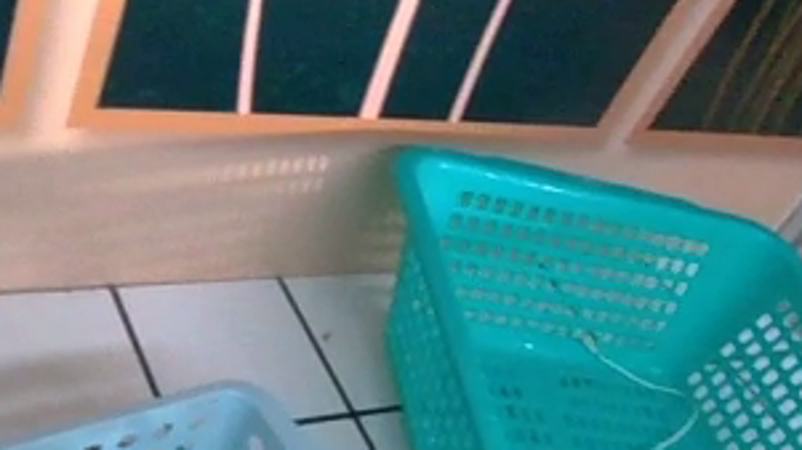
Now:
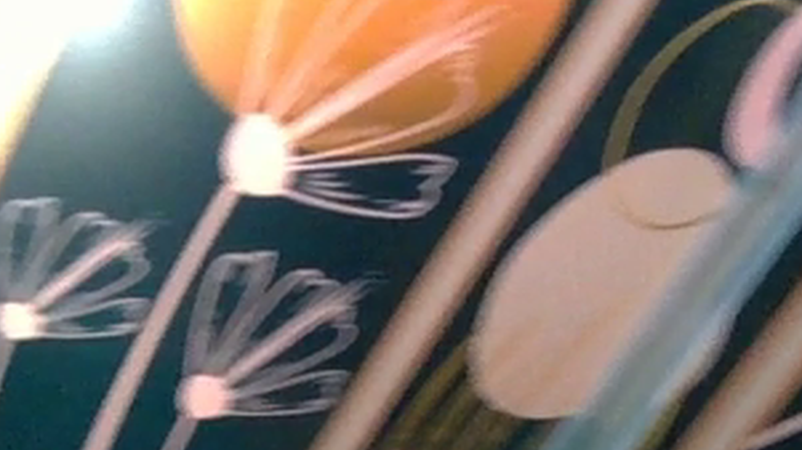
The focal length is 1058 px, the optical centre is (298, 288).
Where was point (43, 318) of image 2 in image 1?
out of view
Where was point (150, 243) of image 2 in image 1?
out of view
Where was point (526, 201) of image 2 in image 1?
out of view
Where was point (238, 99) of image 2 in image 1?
out of view
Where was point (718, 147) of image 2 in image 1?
out of view
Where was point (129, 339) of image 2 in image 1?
out of view
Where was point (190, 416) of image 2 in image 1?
out of view
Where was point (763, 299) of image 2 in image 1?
out of view
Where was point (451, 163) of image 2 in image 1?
out of view
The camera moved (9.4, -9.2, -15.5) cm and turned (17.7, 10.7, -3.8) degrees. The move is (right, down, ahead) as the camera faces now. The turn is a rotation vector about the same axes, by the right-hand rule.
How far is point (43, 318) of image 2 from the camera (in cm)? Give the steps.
Match in image 1: out of view, so can't triangulate
Depth by eye ≈ 57.9 cm
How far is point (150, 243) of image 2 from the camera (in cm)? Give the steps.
Match in image 1: out of view, so can't triangulate
Depth by eye ≈ 58.6 cm
